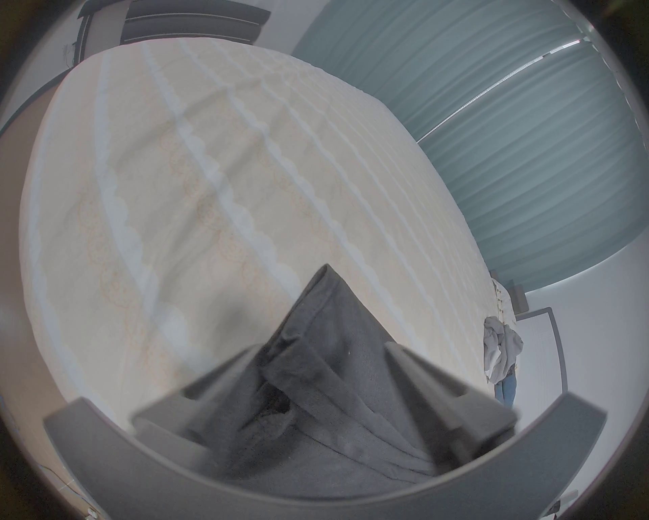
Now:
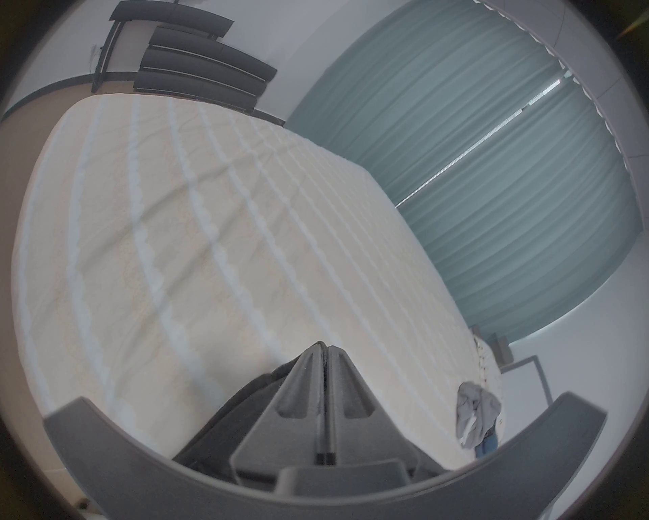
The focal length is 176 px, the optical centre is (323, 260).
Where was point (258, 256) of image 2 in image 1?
[310, 153]
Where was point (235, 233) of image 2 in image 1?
[283, 132]
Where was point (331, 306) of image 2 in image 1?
[382, 209]
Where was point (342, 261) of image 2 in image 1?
[382, 174]
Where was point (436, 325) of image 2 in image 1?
[463, 255]
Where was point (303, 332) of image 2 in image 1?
[364, 227]
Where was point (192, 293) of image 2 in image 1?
[253, 177]
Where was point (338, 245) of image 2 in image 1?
[376, 160]
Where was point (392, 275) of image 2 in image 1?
[424, 198]
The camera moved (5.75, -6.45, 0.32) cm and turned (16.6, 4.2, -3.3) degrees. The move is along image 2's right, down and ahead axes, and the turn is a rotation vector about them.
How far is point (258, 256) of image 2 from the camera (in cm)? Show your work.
In image 1: (310, 153)
Lens distortion: too large to triangulate
Depth by eye ≈ 21.6 cm
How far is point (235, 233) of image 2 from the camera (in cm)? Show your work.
In image 1: (283, 132)
Lens distortion: too large to triangulate
Depth by eye ≈ 20.8 cm
